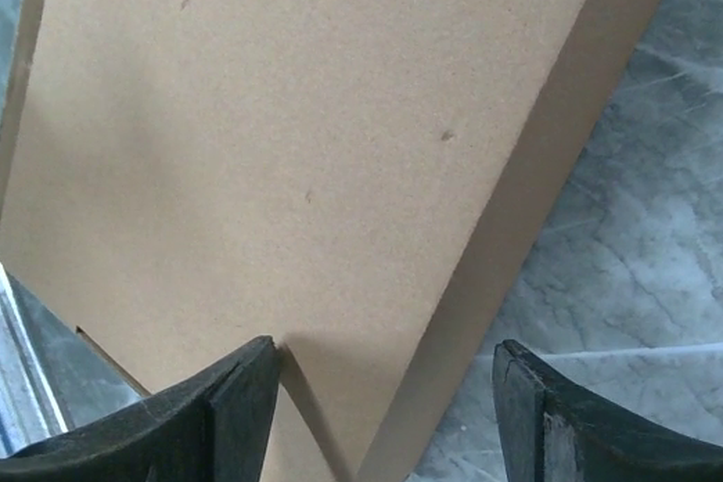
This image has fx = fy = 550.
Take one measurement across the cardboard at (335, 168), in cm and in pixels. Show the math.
Actual size ≈ 18.5 cm
Endpoints: (43, 15), (519, 265)
Size in the image = sqrt((519 - 43)^2 + (265 - 15)^2) = 538 px
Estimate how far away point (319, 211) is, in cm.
14.0
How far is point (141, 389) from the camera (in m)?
0.180
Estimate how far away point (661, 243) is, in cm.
16.2
